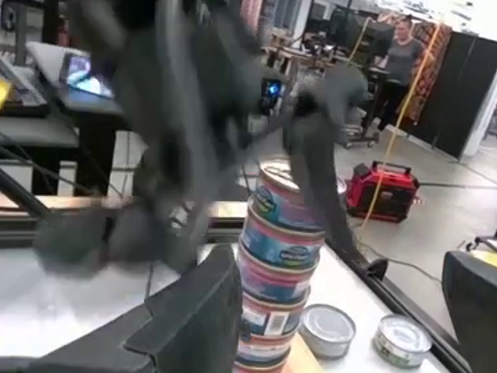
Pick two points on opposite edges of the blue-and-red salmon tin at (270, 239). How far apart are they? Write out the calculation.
Real span ≈ 7.7 cm
Endpoints: (244, 229), (317, 257)
Span in the image = √((317 − 244)² + (257 − 229)²) = 78 px
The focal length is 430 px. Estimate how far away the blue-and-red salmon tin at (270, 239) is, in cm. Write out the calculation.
Depth = focal length × real span / span in the image = 430 × 7.7 / 78 = 42.4 cm
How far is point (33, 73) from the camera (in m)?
1.136
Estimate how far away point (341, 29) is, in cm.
532.8
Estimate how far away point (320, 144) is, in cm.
22.2
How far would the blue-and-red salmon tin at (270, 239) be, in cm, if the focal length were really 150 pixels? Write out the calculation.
Depth = focal length × real span / span in the image = 150 × 7.7 / 78 = 14.8 cm
